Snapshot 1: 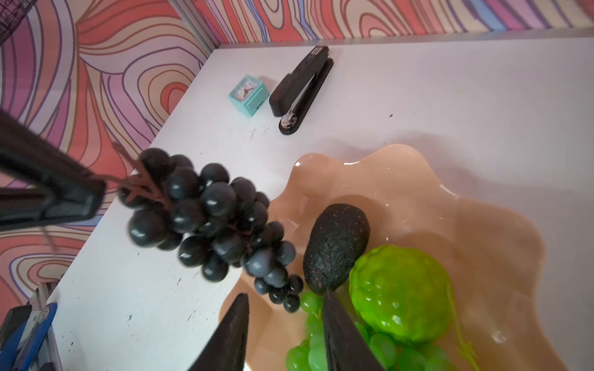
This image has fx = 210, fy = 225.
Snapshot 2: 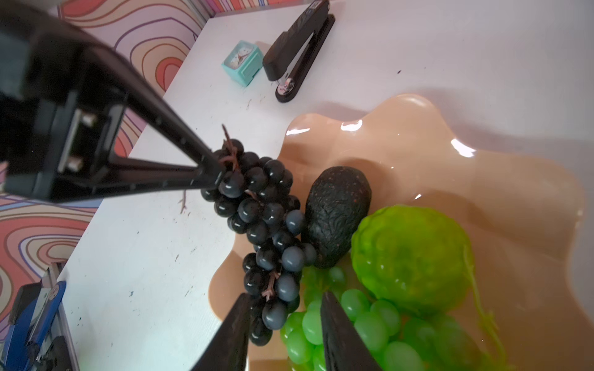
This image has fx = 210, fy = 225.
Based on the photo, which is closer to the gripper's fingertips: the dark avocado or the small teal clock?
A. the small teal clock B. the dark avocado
B.
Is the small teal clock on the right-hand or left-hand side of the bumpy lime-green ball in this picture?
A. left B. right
A.
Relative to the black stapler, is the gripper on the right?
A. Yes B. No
B.
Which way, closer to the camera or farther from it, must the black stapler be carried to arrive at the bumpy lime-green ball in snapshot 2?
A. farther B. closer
B.
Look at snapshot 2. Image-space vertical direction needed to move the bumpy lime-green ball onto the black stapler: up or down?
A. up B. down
A.
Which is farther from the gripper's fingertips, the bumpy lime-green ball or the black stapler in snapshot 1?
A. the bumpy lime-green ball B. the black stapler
B.
